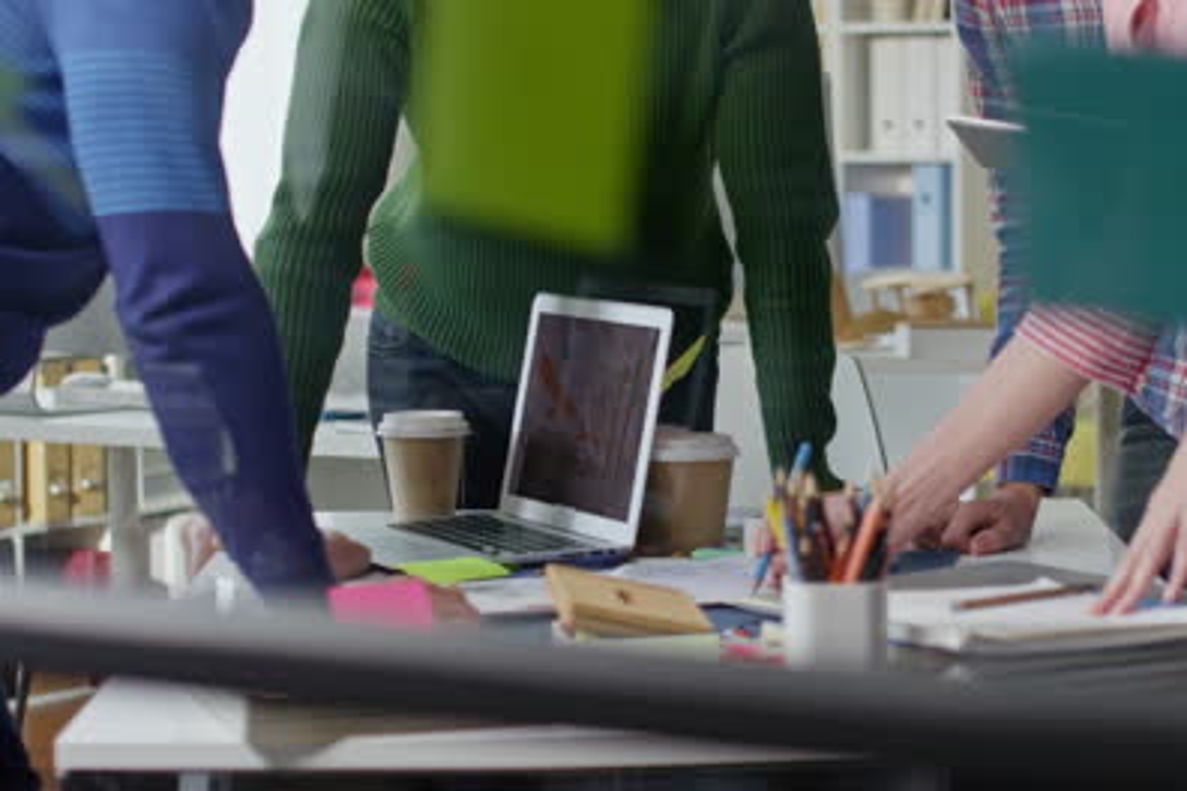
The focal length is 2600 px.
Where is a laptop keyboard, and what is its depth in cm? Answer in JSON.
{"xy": [490, 534], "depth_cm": 262.2}
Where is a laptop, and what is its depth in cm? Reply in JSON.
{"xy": [562, 444], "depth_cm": 266.7}
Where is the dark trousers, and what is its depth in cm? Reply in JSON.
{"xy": [490, 399], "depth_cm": 252.1}
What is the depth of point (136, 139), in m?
1.684
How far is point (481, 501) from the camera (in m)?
2.613
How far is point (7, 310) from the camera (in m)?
1.767
